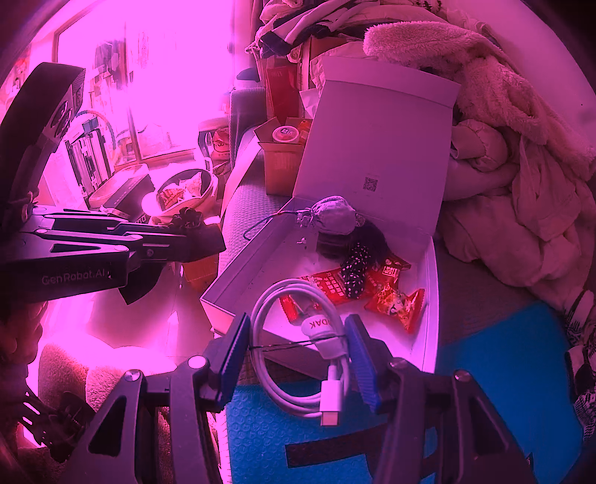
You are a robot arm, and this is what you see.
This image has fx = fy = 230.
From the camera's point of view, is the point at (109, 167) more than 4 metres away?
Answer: no
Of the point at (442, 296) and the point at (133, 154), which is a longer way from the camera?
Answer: The point at (133, 154).
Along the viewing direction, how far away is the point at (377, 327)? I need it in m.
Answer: That's 0.249 metres.
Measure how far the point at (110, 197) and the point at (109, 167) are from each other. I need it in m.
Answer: Just about 1.489 metres.
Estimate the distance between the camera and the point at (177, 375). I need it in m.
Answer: Close to 0.066 metres.
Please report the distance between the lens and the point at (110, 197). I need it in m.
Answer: Around 0.740 metres.
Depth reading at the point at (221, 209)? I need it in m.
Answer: Close to 0.655 metres.
